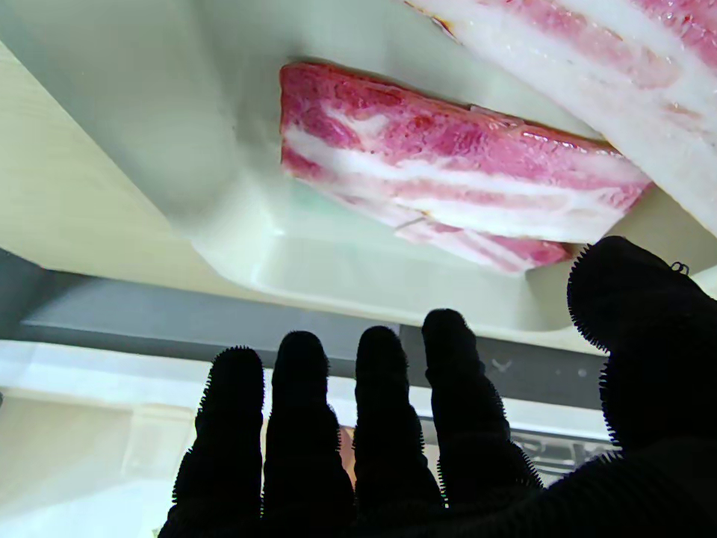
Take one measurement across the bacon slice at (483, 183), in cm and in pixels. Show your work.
True size ≈ 15.4 cm
Edge pixels: (280, 126), (615, 221)
Size in the image = √((615 - 280)² + (221 - 126)²) = 348 px
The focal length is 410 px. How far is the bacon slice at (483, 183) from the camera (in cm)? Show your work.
Distance = focal length × true size / size in the image = 410 × 15.4 / 348 = 18.1 cm
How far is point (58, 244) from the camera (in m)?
0.413
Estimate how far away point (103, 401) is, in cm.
44.5
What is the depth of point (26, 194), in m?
0.298
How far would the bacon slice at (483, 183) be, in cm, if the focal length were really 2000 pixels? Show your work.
Distance = focal length × true size / size in the image = 2000 × 15.4 / 348 = 88.5 cm
